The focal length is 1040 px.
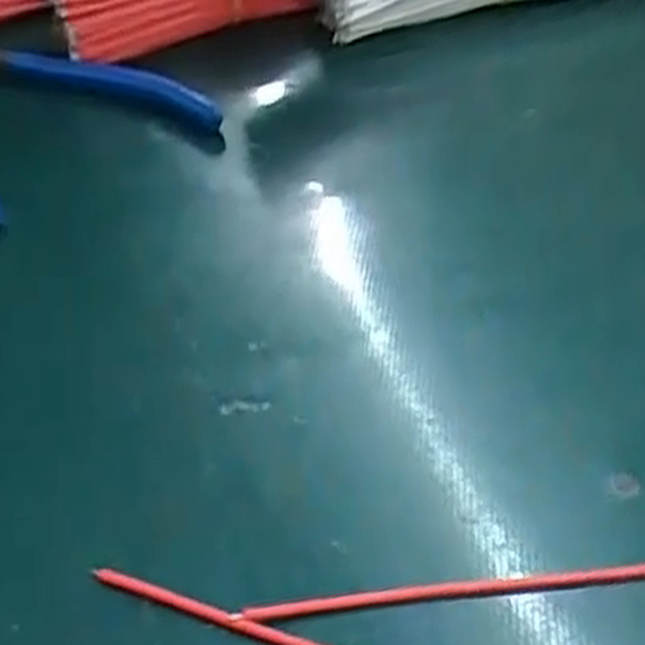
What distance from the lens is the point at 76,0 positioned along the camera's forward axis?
0.42m

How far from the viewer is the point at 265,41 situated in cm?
44.6

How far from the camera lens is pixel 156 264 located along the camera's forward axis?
1.124 feet

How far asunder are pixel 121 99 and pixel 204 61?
0.157ft

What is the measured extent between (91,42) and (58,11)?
1.8 cm

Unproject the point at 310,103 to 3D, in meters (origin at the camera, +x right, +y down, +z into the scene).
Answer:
(-0.005, -0.092, 0.437)

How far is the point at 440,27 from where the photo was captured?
0.45 metres

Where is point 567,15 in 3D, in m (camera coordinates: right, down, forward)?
(0.109, -0.136, 0.457)

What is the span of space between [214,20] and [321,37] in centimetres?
4.5

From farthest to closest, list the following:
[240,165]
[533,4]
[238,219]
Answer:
[533,4]
[240,165]
[238,219]

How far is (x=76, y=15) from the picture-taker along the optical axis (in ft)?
1.38

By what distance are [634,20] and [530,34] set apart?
47mm

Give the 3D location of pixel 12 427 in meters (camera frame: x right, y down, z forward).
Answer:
(-0.104, 0.036, 0.358)

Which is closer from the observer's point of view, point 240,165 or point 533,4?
point 240,165

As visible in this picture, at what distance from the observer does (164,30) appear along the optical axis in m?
0.44

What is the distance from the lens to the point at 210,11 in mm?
433

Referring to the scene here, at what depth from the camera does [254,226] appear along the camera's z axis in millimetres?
346

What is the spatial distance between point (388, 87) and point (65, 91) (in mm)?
135

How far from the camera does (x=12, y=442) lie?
1.172ft

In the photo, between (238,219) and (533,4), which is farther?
(533,4)

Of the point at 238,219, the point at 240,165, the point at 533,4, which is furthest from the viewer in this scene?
the point at 533,4

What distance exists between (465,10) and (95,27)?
154mm
